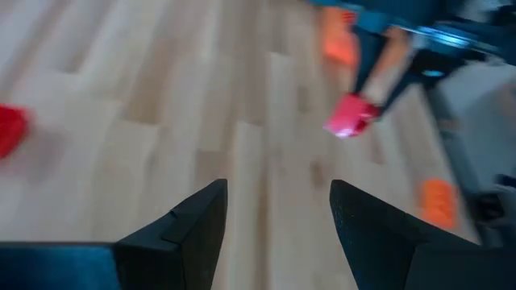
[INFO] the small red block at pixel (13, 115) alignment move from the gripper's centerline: Left by 22 cm; up by 1 cm.
